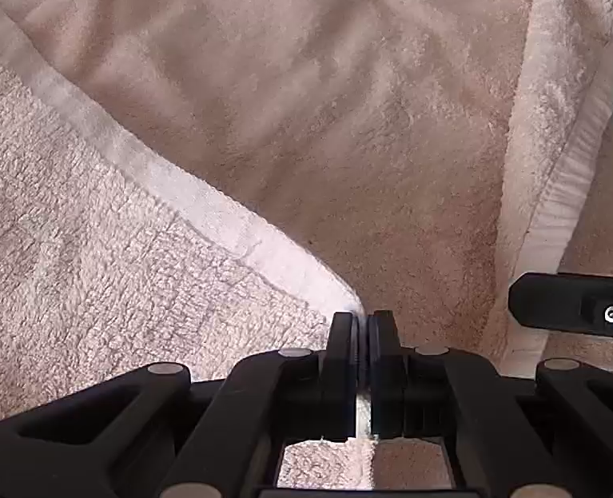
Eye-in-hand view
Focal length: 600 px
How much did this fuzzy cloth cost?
I can't tell the price of the cloth from the photo.
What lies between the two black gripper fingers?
A corner of the pale trim along the fabric's edge is between the gripper fingers.
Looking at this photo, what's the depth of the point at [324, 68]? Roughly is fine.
28 cm
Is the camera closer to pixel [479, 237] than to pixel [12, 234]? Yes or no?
no
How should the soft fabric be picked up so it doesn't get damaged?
Pinch the edge gently, without yanking
